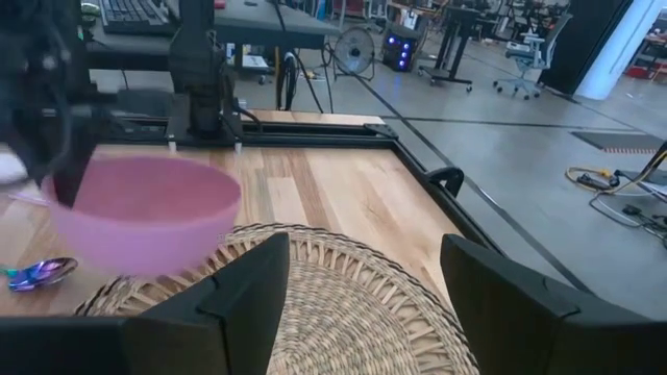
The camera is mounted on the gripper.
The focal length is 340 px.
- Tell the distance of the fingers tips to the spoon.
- 36.9 cm
